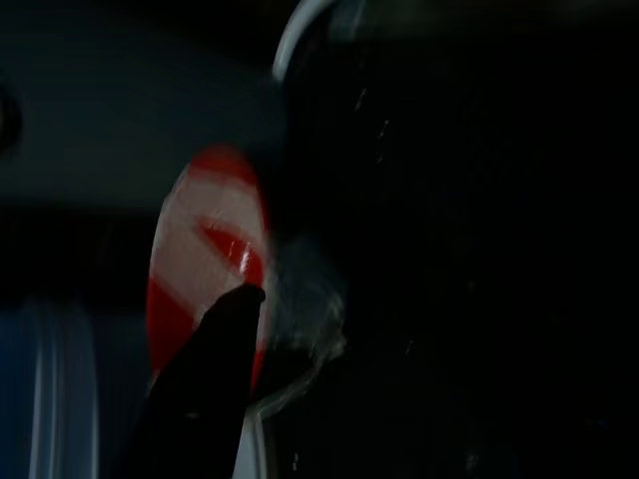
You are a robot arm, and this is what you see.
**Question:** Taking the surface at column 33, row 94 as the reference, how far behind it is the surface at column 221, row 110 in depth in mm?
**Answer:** 63mm.

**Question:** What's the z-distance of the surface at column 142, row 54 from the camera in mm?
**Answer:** 211mm.

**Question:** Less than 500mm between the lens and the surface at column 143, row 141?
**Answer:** Yes.

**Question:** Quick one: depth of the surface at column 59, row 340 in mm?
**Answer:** 214mm.

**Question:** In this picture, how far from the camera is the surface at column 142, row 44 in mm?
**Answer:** 214mm.

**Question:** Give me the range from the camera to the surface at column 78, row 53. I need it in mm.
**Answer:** 187mm.

